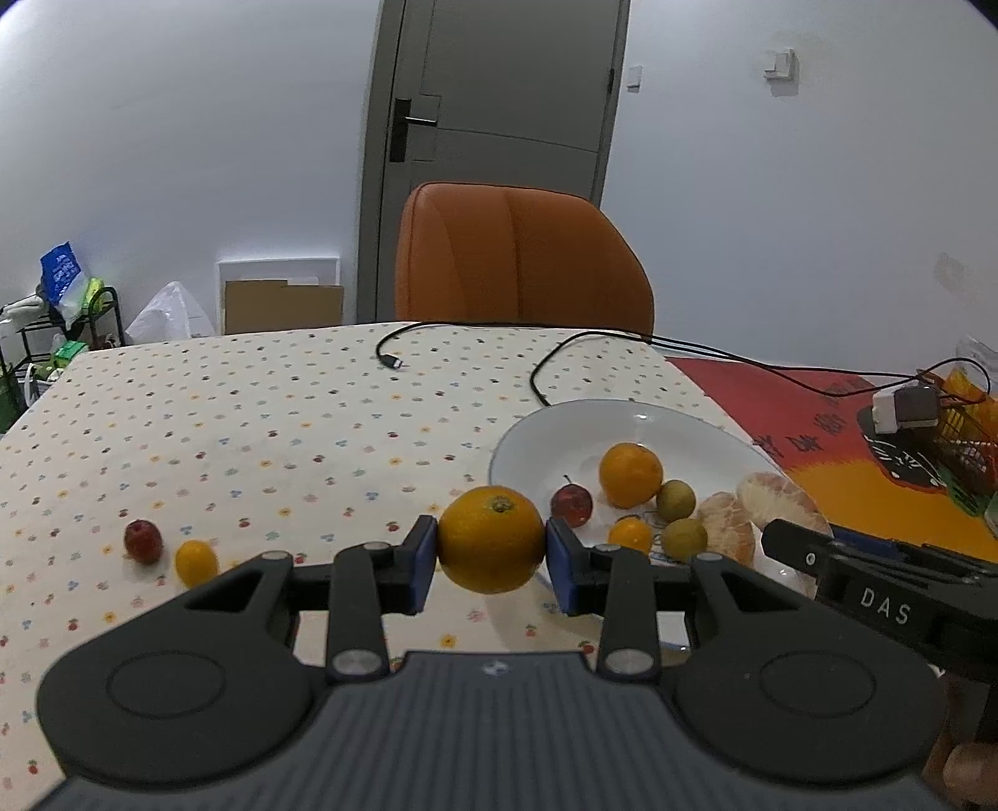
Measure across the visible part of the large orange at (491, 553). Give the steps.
True size ≈ 3.4 cm
Edges: (491, 486), (491, 593)
Size in pixels = 593 − 486 = 107 px
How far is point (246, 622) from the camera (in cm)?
6.4
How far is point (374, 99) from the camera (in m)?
1.250
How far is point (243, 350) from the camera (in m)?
0.416
